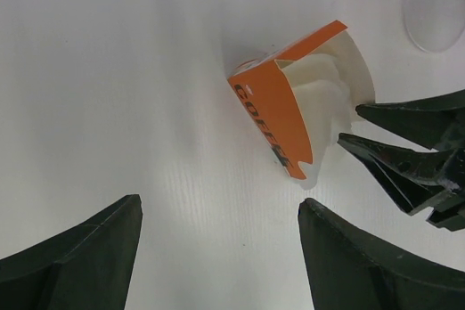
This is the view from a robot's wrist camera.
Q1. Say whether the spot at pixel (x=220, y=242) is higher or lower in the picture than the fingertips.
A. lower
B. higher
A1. A

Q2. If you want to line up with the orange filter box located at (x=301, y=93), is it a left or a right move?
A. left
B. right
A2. B

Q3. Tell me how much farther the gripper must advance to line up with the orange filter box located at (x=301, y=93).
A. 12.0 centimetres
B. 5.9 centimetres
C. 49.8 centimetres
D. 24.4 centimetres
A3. A

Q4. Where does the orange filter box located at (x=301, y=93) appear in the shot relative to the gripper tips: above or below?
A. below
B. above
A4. B

